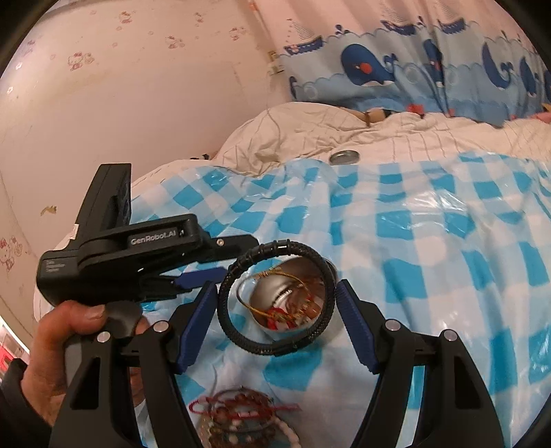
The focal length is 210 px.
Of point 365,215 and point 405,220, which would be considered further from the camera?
point 365,215

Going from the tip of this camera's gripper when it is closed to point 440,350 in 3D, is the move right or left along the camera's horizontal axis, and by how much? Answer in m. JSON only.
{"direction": "right", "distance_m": 0.063}

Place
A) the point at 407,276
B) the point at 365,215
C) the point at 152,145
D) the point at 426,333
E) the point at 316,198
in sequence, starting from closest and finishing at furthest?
the point at 426,333, the point at 407,276, the point at 365,215, the point at 316,198, the point at 152,145

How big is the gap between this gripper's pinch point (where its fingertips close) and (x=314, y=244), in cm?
17.8

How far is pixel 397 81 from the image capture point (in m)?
0.640

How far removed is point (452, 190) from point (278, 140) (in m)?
0.670

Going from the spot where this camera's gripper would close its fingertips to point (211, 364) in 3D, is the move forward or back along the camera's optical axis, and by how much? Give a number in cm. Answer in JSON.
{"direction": "forward", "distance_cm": 6.6}

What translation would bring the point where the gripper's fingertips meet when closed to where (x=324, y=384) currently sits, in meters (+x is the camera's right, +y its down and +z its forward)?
(0.040, 0.096, 0.017)

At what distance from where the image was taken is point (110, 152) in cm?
59.0

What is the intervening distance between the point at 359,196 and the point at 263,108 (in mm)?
963

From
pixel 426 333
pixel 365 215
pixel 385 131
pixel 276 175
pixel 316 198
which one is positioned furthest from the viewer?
pixel 385 131

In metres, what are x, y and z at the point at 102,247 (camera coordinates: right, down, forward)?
(-0.096, 0.009, 0.088)

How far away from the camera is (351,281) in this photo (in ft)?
0.767

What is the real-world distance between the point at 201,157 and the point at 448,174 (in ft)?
3.061

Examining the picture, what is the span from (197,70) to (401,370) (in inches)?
49.92

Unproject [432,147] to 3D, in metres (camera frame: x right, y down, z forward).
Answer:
(0.466, -0.252, 0.471)

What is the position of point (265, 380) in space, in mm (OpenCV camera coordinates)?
(-11, 146, 171)

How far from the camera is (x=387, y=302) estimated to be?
18.9cm

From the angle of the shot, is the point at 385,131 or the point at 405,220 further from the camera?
the point at 385,131

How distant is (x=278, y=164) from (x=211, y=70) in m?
0.747

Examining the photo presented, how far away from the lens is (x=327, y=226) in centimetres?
31.1

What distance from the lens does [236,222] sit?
0.411m

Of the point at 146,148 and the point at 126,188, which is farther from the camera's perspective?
the point at 146,148

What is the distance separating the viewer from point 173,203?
1.428 ft

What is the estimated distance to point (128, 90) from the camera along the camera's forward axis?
578 millimetres

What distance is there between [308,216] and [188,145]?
77.5cm

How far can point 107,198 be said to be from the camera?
0.112 m
